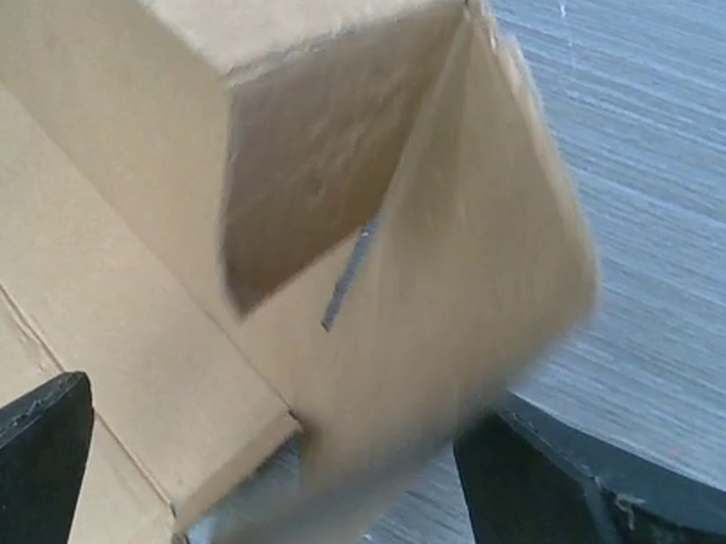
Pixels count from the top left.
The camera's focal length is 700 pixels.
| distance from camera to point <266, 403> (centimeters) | 26.8 |
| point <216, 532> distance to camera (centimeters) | 25.1 |
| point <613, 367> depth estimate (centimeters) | 27.0 |
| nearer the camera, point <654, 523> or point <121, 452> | point <654, 523> |
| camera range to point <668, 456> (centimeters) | 25.8 |
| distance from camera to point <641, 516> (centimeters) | 7.5 |
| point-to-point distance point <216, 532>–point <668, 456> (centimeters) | 16.5 |
